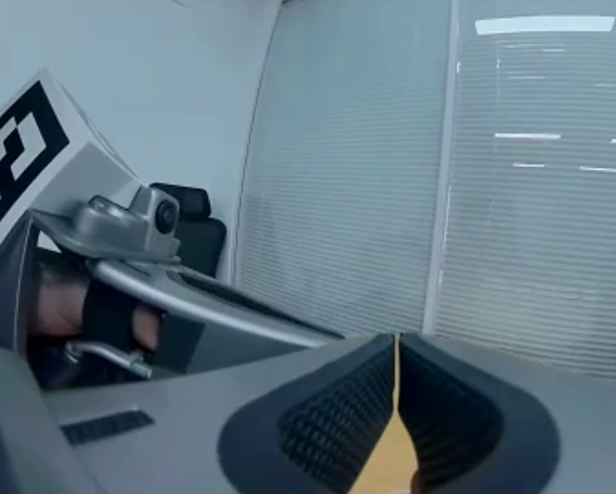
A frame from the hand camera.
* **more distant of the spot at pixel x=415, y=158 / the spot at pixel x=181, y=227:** The spot at pixel x=181, y=227.
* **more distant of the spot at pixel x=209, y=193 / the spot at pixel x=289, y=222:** The spot at pixel x=209, y=193.
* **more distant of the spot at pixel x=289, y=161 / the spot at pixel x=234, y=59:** The spot at pixel x=234, y=59.
